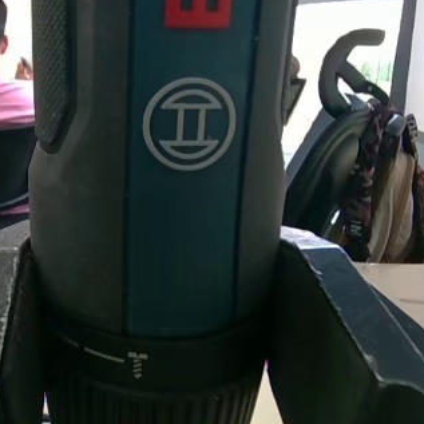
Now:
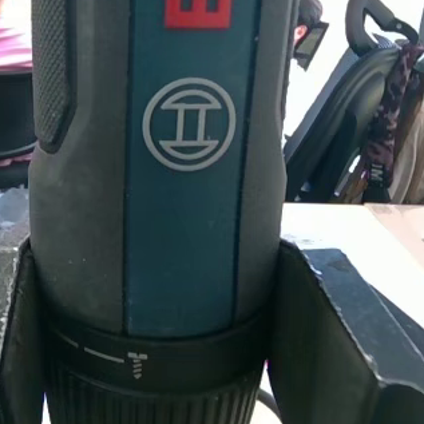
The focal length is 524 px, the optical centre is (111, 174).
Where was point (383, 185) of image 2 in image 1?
[362, 240]
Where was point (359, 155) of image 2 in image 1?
[338, 211]
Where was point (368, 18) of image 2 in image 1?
[340, 80]
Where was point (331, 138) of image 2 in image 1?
[310, 195]
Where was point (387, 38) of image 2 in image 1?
[359, 98]
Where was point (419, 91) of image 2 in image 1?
[392, 150]
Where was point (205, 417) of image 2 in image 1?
on the gripper
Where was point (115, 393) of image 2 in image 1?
on the gripper
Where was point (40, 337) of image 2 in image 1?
on the gripper
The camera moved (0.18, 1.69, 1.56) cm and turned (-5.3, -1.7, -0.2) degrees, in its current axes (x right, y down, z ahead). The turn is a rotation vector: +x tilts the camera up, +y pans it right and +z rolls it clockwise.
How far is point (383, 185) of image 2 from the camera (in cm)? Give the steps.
In image 1: (362, 240)
Lens distortion: small
Corrected for the turn = (362, 240) rotated by (5.3, 1.7, 0.2) degrees = (379, 193)
Shift in y = 193 - 185 = 8 px, too small to triangulate
Depth by eye ≈ 93.5 cm
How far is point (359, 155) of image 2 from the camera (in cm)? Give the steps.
In image 1: (338, 211)
Lens distortion: small
Corrected for the turn = (338, 211) rotated by (5.3, 1.7, 0.2) degrees = (356, 163)
Shift in y = 163 - 155 = 8 px, too small to triangulate
Depth by eye ≈ 94.4 cm
